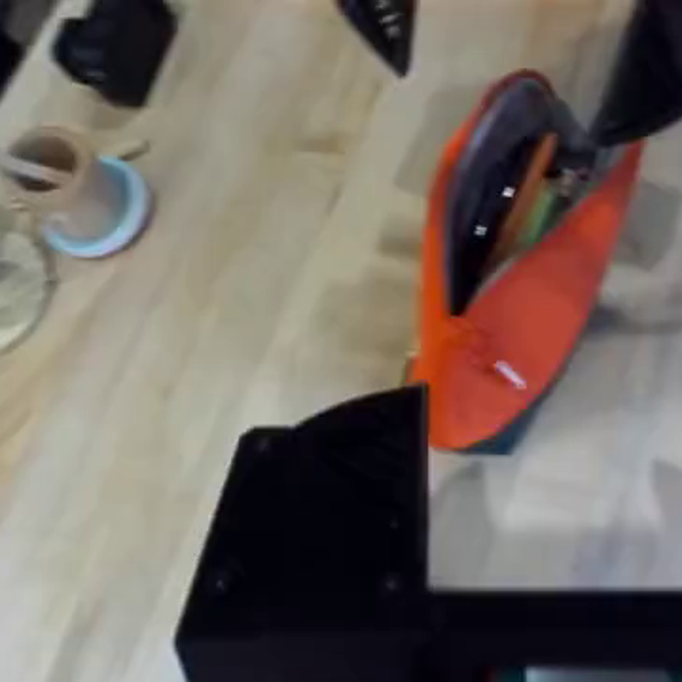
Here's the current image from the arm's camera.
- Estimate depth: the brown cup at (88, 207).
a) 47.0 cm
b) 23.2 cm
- a)
